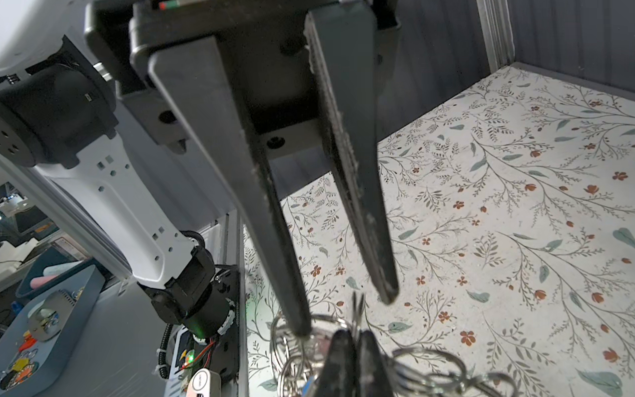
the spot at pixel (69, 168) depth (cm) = 36.0
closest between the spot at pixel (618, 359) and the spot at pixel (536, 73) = spot at pixel (618, 359)
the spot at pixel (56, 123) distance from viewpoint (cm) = 33.5
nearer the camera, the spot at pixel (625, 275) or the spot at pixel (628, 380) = spot at pixel (628, 380)
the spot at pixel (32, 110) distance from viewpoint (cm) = 32.4
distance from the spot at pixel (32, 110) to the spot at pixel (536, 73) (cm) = 81.7
